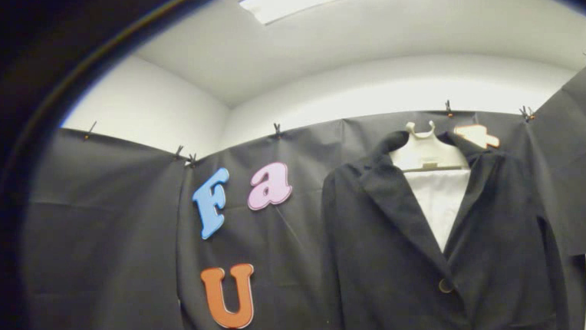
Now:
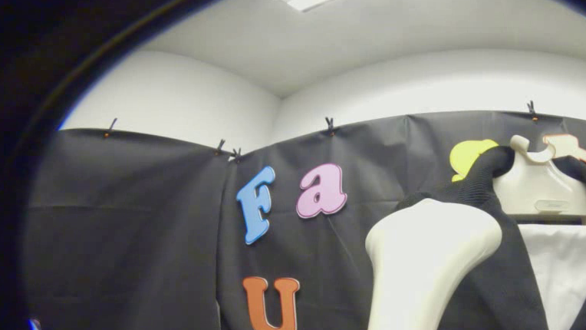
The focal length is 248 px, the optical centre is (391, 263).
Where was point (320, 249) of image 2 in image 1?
[270, 235]
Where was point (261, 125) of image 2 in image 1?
[212, 133]
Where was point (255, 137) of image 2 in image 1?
[207, 144]
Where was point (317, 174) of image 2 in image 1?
[265, 172]
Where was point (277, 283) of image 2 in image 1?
[233, 270]
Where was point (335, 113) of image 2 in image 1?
[280, 120]
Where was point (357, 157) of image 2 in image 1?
[300, 156]
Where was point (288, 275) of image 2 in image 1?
[243, 261]
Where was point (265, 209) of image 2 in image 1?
[219, 206]
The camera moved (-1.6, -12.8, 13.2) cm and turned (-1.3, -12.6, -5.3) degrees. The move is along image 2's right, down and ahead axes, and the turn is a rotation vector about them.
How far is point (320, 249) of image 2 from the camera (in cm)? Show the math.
Match in image 1: (270, 235)
Lens distortion: too large to triangulate
Depth ~ 81.2 cm
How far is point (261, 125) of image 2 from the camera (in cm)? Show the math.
Match in image 1: (212, 133)
Lens distortion: too large to triangulate
Depth ~ 126.4 cm
